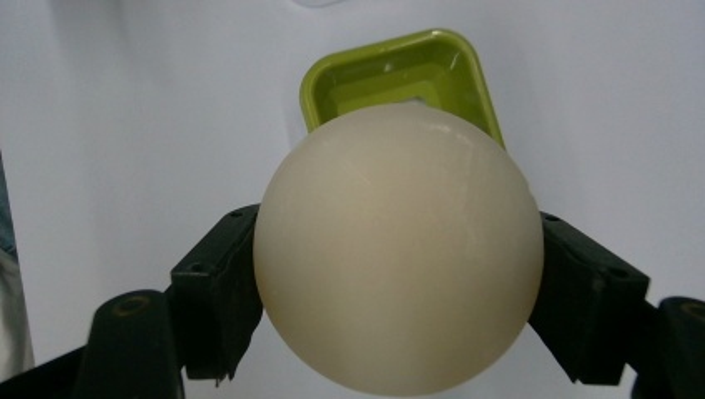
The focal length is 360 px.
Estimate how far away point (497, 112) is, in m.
0.22
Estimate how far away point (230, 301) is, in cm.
7.0
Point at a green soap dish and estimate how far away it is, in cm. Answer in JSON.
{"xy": [419, 67], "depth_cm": 20.3}
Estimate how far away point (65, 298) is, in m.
0.21
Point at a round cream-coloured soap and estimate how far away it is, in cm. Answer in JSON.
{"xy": [399, 238], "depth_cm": 6.9}
